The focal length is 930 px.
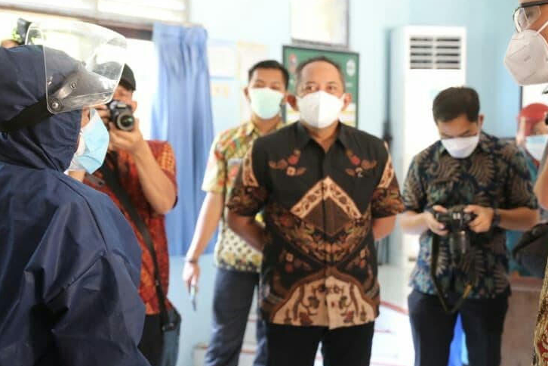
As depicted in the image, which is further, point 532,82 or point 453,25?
point 453,25

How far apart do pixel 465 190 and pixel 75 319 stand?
2.15 meters

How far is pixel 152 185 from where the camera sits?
2.98 metres

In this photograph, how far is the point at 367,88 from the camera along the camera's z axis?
7446 millimetres

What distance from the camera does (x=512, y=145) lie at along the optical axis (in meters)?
3.51

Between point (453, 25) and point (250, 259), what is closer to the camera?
point (250, 259)

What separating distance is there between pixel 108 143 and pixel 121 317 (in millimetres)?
917

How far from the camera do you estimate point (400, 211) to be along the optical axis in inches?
123

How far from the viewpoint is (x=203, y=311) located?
227 inches

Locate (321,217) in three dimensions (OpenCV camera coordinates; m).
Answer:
(0.15, 0.11, 2.89)

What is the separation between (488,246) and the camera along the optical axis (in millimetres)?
3448

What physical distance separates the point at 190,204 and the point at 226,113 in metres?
0.80

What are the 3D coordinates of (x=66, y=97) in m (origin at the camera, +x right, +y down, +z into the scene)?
(-0.38, -0.16, 1.71)

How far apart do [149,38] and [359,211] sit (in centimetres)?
295

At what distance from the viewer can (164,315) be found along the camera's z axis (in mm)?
3008

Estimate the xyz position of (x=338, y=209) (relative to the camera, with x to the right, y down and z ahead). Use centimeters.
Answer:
(20, 8, 290)

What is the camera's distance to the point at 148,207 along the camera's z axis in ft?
10.1

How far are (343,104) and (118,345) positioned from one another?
5.15 ft

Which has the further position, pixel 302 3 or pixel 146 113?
pixel 302 3

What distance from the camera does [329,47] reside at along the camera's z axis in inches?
273

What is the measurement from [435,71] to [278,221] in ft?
15.9

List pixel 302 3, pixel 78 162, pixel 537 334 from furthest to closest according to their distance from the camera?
pixel 302 3, pixel 78 162, pixel 537 334

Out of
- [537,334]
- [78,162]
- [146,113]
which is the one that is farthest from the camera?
[146,113]
